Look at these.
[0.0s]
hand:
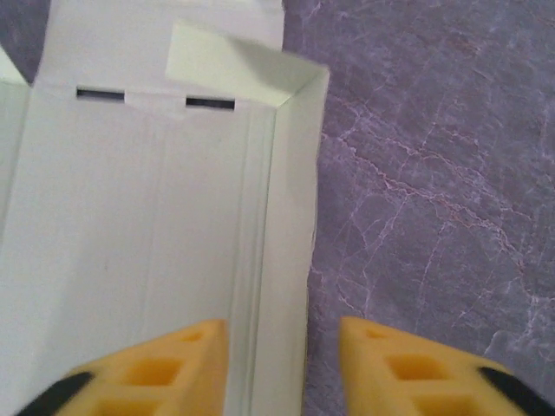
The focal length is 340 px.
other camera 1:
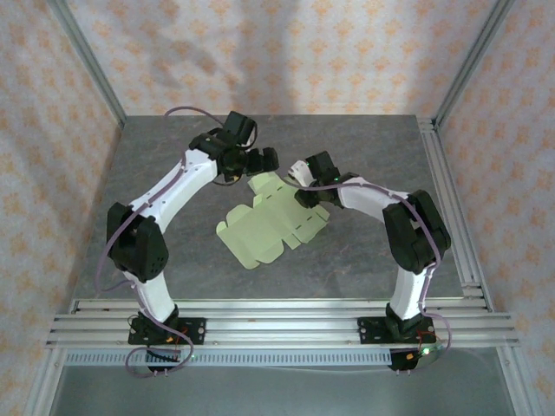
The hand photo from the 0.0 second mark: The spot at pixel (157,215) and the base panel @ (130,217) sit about 1.1 centimetres from each other.
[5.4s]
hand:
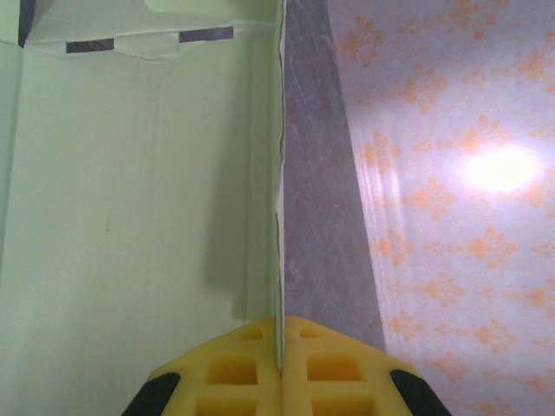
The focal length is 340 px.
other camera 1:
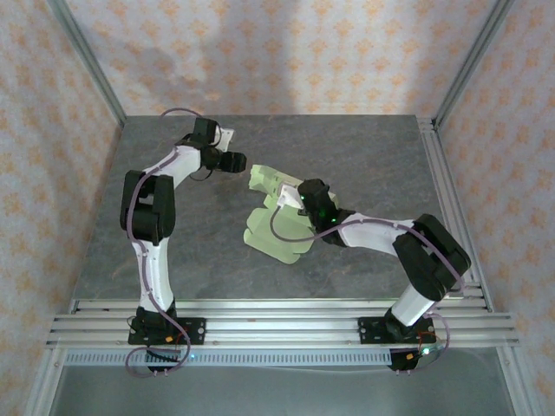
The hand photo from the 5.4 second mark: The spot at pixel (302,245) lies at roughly 33.8 centimetres from the camera.
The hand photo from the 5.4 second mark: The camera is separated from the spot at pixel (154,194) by 13.8 centimetres.
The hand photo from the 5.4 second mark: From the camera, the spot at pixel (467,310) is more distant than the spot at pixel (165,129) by 34.3 centimetres.
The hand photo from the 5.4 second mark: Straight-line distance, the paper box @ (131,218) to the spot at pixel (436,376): 59.3 centimetres.
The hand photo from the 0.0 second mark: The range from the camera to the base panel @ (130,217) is 13.6 centimetres.
